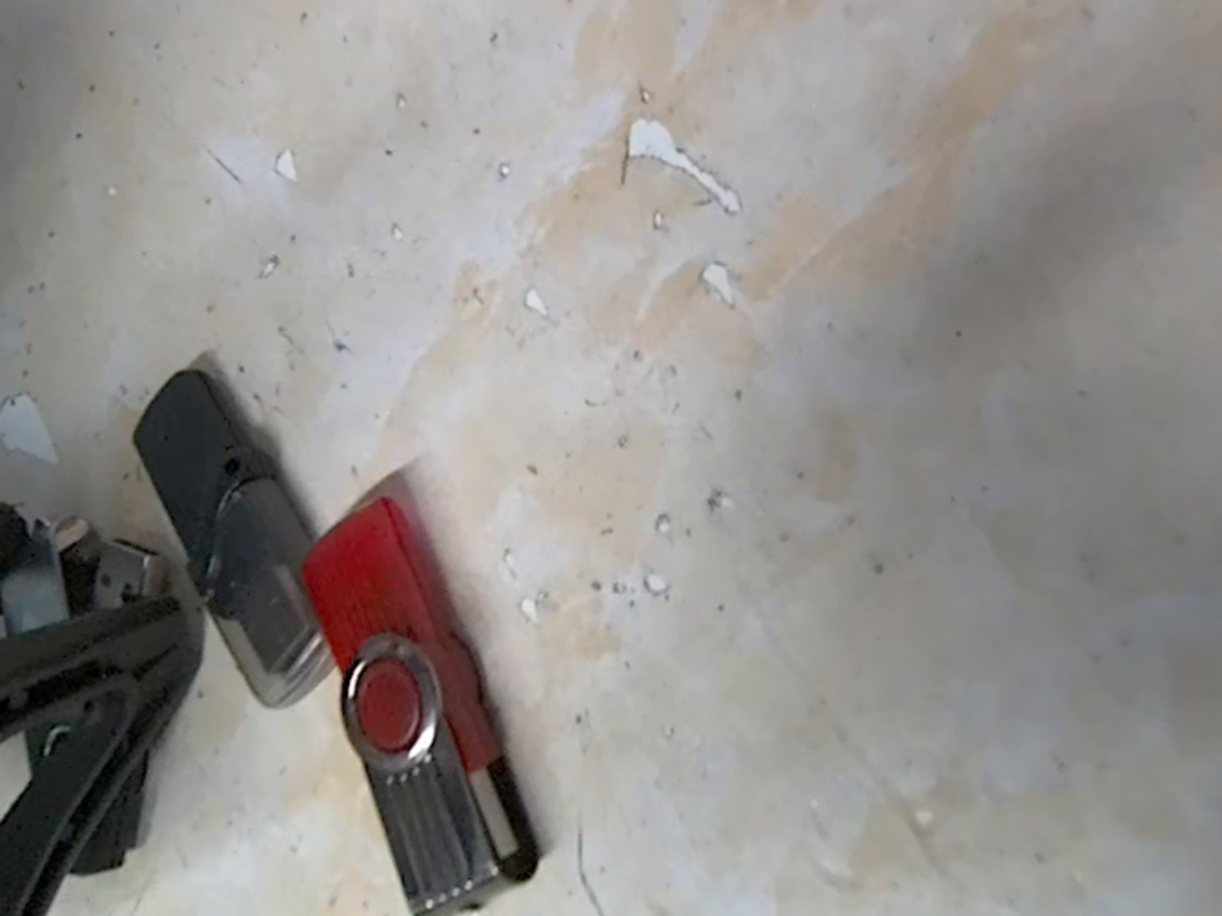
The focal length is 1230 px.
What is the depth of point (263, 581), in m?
0.192
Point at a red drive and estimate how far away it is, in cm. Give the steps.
Location: (421, 729)
Edges: (349, 516), (480, 902)
Size in pixels = sqrt((480 - 349)^2 + (902 - 516)^2) = 408 px
Physical size ≈ 5.5 cm
Distance = focal length * physical size / size in pixels = 1230 * 5.5 / 408 = 16.6 cm
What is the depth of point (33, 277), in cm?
23.5
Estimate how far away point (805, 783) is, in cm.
15.4
